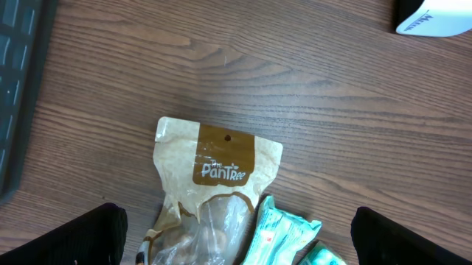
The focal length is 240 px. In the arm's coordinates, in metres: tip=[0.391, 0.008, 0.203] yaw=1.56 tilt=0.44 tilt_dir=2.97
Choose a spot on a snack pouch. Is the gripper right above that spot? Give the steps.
Snack pouch: at (217, 162)
Going straight down, the gripper lands at: (224, 162)
Offset right in the image ≈ -0.008 m
Offset up in the image ≈ 0.000 m
Image right, in the arm's axes = (cos(yaw), sin(yaw)) = (cos(1.56), sin(1.56)) = (0.011, 1.000)
Image up, in the arm's axes = (-sin(yaw), cos(yaw)) = (-1.000, 0.011)
Move = offset right × image right + offset up × image up = -0.008 × (0.011, 1.000) + 0.000 × (-1.000, 0.011) = (0.000, -0.008) m
Target = tip + move = (0.391, 0.008) + (0.000, -0.008) = (0.391, 0.000) m
Length of the move = √(0.000² + (-0.008)²) = 0.008 m
Lined up (within 0.02 m)? 0.008 < 0.02, so yes
